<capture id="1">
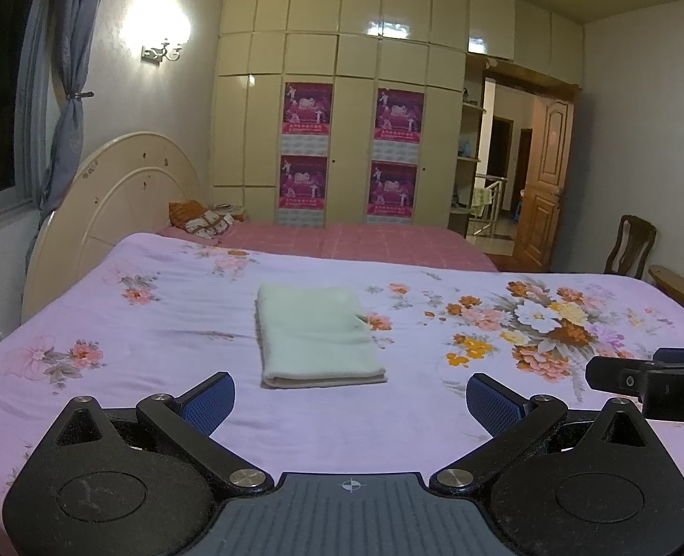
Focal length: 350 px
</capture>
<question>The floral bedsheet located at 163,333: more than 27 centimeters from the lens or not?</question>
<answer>Yep</answer>
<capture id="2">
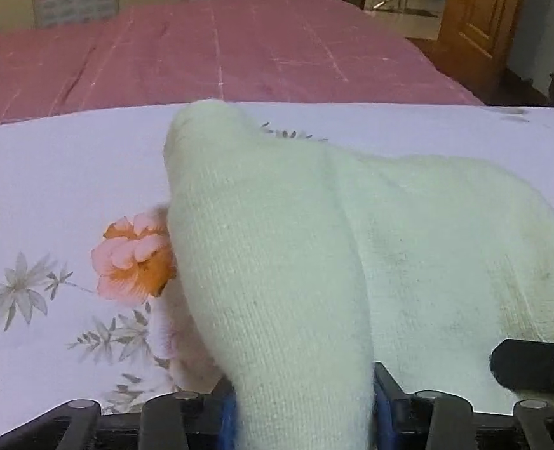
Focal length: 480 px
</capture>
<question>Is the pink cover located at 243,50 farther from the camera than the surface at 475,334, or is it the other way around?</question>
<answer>The pink cover located at 243,50</answer>
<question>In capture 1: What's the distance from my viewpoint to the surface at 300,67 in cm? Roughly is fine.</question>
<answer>247 centimeters</answer>
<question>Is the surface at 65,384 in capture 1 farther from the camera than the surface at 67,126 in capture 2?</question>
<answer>Yep</answer>
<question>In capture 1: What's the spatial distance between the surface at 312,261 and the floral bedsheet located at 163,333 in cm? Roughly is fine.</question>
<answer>45 centimeters</answer>
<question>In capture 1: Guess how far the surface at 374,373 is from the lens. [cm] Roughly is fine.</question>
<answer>53 centimeters</answer>
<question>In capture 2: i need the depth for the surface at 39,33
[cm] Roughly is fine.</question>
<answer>154 centimeters</answer>
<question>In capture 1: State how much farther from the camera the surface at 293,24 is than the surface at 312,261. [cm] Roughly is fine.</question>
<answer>138 centimeters</answer>
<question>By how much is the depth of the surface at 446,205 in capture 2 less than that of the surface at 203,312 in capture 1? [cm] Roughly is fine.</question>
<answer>44 centimeters</answer>
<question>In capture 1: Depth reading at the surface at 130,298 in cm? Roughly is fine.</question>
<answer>65 centimeters</answer>
